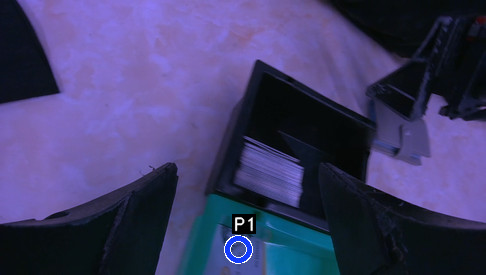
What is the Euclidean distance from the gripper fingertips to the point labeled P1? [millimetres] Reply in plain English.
From the fingertips, the distance to the point labeled P1 comes to 99 mm.
